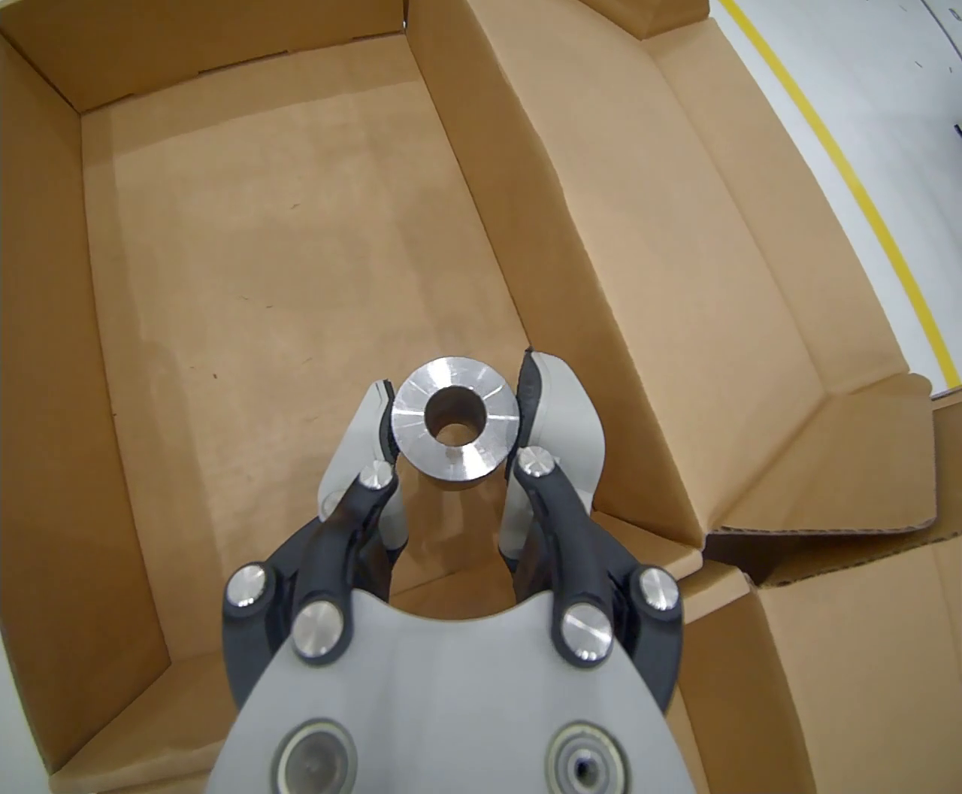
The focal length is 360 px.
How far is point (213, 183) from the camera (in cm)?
18.6
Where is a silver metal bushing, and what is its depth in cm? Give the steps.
Position in the image: (485, 443)
Endpoints: (417, 469), (494, 370)
Size in pixels = sqrt((494 - 417)**2 + (469 - 370)**2) = 125 px
Actual size ~ 3.8 cm
Distance = focal length * actual size / size in pixels = 360 * 3.8 / 125 = 10.9 cm
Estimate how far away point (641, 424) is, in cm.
12.4
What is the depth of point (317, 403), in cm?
17.2
